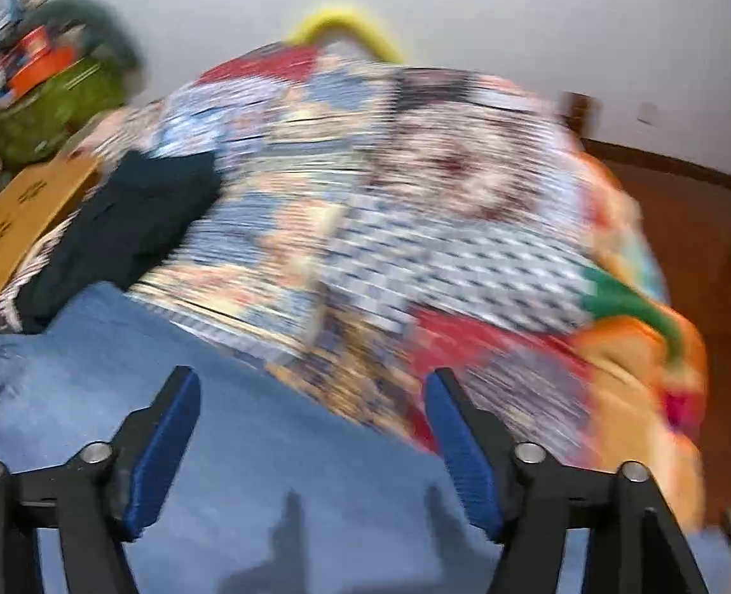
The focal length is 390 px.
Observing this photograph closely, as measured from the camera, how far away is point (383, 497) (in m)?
0.214

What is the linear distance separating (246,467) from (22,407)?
203 mm

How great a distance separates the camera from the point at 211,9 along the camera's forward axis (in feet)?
3.672

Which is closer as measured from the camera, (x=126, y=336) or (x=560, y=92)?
(x=126, y=336)

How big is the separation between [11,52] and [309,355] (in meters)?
1.978

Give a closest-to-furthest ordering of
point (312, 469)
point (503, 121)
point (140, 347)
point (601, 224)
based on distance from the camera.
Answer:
point (312, 469) → point (140, 347) → point (601, 224) → point (503, 121)

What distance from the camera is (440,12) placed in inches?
43.37

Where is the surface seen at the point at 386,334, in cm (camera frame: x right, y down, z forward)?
(1.7, 2.9, 30.9)

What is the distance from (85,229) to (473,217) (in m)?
0.485

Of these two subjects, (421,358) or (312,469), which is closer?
(312,469)

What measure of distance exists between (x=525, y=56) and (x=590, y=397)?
1.389 metres

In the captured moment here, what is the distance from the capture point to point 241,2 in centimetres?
109.9

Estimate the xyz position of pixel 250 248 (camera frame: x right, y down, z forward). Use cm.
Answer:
(-10.8, -4.6, 35.5)

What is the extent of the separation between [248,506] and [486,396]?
0.636 ft

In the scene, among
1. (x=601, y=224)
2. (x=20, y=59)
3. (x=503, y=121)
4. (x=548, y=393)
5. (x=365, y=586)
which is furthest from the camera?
(x=20, y=59)

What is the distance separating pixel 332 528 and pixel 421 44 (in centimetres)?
147.7

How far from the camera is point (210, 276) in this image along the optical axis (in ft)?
1.082

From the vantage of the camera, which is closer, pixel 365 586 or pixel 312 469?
pixel 365 586

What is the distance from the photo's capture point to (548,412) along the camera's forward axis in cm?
28.3

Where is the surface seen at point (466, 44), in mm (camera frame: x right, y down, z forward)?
(404, -904, 1188)

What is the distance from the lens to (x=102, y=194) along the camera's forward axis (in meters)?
0.470

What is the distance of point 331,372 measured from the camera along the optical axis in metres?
0.291

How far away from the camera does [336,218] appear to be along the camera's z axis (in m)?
0.381
